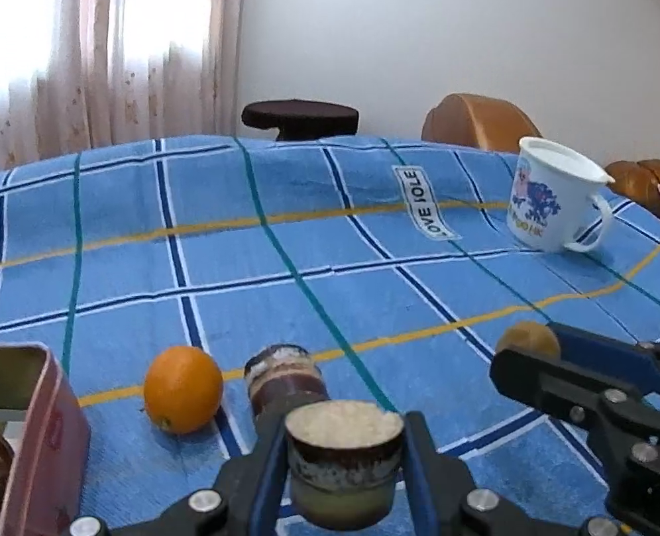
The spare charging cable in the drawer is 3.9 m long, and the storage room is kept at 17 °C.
Query: how far is the point at (77, 175) from the pink tin at (45, 465) in real life
Measure in millimeters. Use a full sentence.
Result: The real-world distance between the pink tin at (45, 465) and the point at (77, 175) is approximately 274mm.
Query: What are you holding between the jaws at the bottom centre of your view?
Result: I am holding a short cylindrical chunk with a pale top and a dark band around it.
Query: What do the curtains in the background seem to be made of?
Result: They seem to be made of a thin, light fabric.
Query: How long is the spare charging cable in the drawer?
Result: The spare charging cable is 3.9 m long.
Query: As seen in the photo, which lies farther from the camera: the sugarcane chunk at (344, 468) or the point at (639, 234)? Use a full sentence.
Result: Between the sugarcane chunk at (344, 468) and the point at (639, 234), the more distant from the lens is the point at (639, 234).
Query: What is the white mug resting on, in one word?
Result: Tablecloth
Query: Is the pink tin at (45, 465) more than 49mm from where the picture was taken?
Result: yes
